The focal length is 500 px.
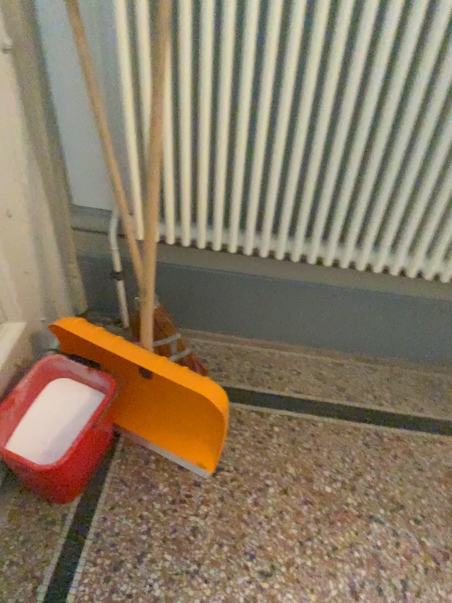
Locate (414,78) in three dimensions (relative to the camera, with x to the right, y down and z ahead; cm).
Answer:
(40, -46, 105)

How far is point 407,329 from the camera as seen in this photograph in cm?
163

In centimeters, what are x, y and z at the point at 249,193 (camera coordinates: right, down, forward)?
(6, -27, 132)

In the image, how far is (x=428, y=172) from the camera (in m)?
1.20

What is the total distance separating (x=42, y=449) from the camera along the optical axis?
1.29 metres

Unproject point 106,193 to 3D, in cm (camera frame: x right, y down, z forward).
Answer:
(-36, -31, 151)

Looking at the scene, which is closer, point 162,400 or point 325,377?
point 162,400

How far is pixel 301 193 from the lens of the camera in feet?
4.29

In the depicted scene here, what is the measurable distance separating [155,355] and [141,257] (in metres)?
0.28

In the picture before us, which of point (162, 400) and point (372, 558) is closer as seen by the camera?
point (372, 558)

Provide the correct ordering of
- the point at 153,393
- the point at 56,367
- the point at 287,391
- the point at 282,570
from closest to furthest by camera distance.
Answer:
the point at 282,570 < the point at 56,367 < the point at 153,393 < the point at 287,391

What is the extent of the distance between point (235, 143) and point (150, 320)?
50 centimetres

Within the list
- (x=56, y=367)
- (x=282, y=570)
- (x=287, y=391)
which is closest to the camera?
(x=282, y=570)

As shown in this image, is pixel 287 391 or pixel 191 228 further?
pixel 287 391

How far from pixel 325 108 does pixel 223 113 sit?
9.2 inches

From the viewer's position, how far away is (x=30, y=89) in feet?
4.03

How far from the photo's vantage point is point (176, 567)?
1.23 m

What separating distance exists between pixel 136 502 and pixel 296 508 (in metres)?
0.43

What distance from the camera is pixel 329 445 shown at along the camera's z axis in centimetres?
149

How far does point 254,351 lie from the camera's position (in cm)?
174

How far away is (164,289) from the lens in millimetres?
1680

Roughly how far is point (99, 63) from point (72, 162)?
12.4 inches

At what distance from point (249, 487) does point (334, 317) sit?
0.60m
